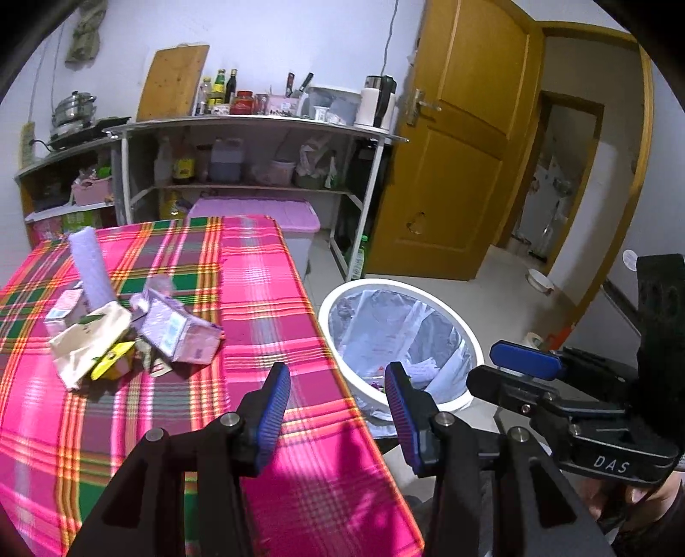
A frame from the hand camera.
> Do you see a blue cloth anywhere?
no
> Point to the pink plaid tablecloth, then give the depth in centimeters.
(266,300), 29.7 cm
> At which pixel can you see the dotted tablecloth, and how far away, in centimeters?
I'd need a view that shows the dotted tablecloth, and this one doesn't.
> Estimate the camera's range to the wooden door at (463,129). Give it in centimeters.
97.0 cm, roughly.
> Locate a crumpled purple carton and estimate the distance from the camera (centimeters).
(180,339), 16.7 cm
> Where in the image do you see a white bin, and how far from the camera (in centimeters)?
(343,296), 38.6 cm
